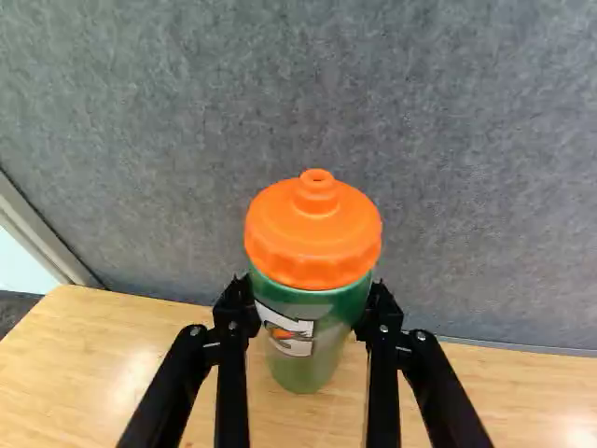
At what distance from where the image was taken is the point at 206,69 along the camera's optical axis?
13.5 cm

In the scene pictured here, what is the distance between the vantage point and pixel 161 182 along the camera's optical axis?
19.6 cm

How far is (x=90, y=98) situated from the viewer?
154 millimetres

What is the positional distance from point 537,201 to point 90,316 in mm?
473

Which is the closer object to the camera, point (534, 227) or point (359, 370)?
point (534, 227)

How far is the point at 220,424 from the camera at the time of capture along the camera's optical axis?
0.262 feet

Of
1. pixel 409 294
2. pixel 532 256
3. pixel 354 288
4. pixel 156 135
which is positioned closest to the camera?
pixel 354 288

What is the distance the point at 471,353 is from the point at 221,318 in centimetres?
28.6

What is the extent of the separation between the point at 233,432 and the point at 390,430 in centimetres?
5.6

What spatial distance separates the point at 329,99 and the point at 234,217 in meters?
0.13

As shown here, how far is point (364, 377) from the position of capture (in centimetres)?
23.3

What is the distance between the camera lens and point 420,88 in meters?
0.13

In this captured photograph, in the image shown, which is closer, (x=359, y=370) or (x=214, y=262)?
(x=359, y=370)

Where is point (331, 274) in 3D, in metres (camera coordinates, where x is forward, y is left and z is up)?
(0.091, -0.010, -0.017)

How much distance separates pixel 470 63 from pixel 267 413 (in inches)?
12.04

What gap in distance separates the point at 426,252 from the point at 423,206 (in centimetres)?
5.4

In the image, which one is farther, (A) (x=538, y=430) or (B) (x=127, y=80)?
(A) (x=538, y=430)

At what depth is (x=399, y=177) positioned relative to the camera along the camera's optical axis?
0.544 ft

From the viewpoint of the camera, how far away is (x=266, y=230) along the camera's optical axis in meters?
0.09

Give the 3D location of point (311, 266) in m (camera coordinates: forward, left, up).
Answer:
(0.088, -0.002, -0.013)

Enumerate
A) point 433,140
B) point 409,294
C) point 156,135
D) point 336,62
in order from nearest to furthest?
point 336,62 → point 433,140 → point 156,135 → point 409,294

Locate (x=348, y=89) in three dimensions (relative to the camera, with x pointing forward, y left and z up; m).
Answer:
(0.133, -0.025, 0.086)

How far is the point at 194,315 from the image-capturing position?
27.6 centimetres
